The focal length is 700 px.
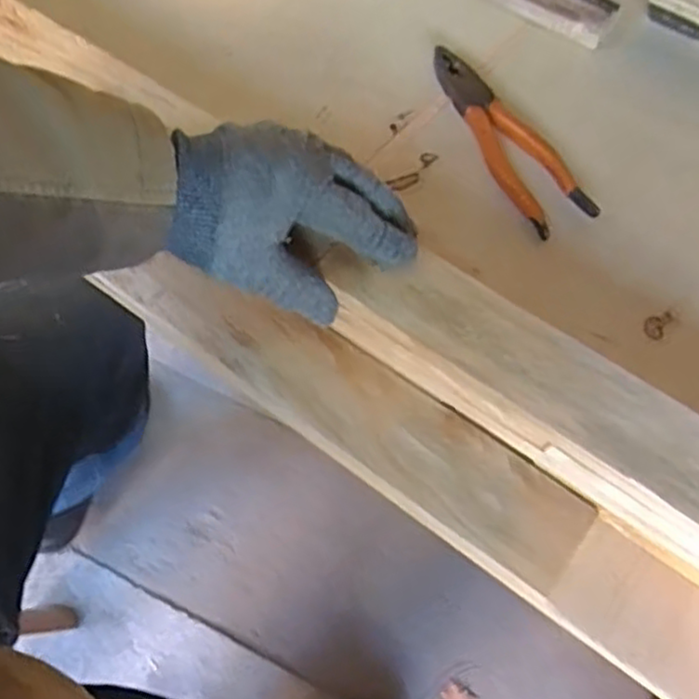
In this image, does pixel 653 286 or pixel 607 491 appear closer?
pixel 607 491

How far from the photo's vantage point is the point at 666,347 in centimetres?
46.7

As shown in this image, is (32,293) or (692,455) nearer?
(692,455)

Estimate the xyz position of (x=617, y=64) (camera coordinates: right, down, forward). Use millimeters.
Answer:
(227, -242, 596)

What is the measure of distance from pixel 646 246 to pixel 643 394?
16.2 centimetres

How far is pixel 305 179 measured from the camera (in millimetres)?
376

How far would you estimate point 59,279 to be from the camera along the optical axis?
561 millimetres

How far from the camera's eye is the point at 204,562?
0.992 m

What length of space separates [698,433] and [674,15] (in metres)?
0.382

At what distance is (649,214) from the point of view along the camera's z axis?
517 mm

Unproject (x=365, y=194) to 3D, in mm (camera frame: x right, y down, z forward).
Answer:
(10, -91, 411)

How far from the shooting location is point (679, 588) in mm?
392

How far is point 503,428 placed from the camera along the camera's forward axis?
0.403m

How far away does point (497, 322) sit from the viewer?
40.5cm

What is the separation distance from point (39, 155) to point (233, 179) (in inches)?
3.72

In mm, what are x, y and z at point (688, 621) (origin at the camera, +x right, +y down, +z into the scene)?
(186, 149, 385)

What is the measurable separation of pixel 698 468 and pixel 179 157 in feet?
1.035

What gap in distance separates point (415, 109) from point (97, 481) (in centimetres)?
60.8

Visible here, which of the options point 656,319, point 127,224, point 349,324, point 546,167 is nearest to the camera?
point 127,224

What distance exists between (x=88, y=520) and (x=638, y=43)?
886 mm

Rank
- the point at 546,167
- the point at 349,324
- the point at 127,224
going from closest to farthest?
1. the point at 127,224
2. the point at 349,324
3. the point at 546,167

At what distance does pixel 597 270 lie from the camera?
493 mm
